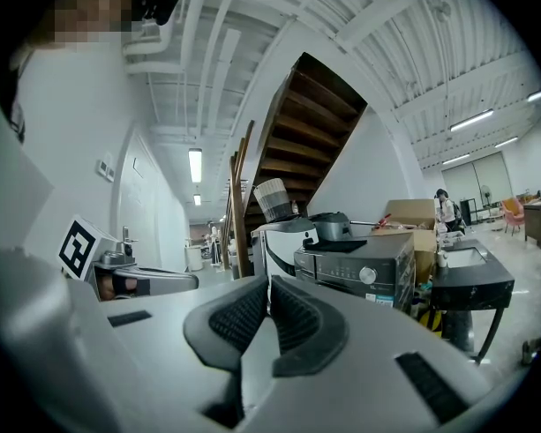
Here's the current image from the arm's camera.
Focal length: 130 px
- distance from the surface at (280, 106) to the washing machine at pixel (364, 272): 1.5 metres
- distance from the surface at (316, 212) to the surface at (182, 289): 2.4 metres
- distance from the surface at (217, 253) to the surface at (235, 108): 3.8 metres
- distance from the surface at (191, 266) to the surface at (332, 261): 4.3 metres
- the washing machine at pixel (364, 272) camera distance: 0.4 metres
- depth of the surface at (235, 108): 1.4 metres
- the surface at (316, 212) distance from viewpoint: 2.3 metres
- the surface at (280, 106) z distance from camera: 1.1 metres
